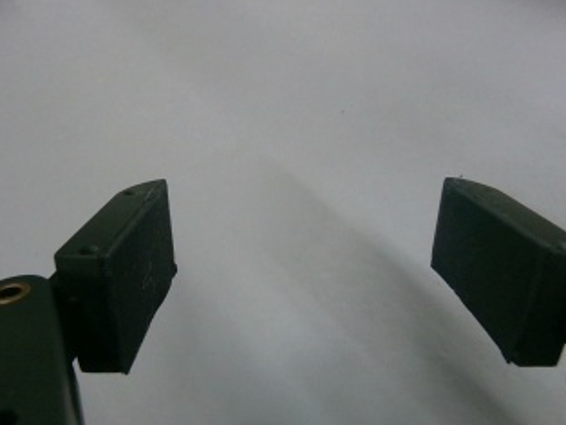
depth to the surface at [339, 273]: 0.131 m.
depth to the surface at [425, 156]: 0.142 m.
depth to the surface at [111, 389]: 0.131 m.
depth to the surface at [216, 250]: 0.145 m.
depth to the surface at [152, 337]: 0.136 m.
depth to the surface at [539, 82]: 0.144 m.
